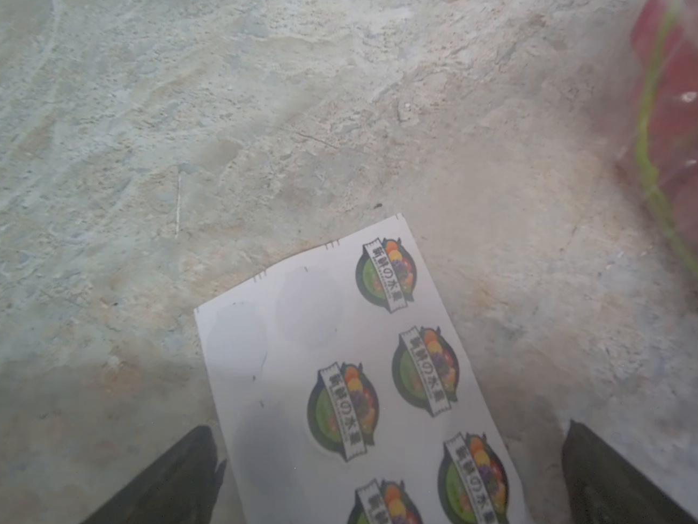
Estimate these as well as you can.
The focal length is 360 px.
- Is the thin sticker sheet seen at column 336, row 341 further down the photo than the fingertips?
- No.
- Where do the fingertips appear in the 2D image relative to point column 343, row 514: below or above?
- Above.
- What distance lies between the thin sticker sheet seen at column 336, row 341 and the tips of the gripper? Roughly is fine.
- 29mm.
